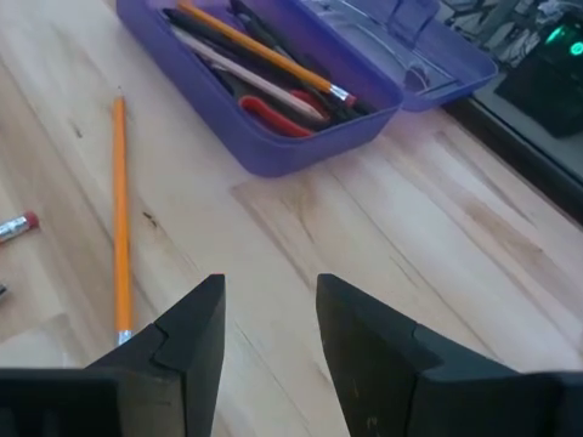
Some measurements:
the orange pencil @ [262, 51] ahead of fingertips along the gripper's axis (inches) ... 9.3
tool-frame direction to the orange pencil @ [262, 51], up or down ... up
